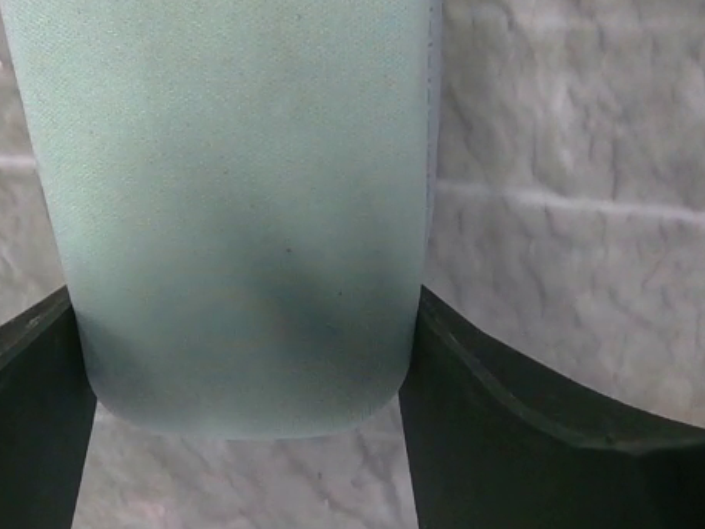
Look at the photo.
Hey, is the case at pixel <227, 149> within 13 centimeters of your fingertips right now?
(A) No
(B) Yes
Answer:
(B) Yes
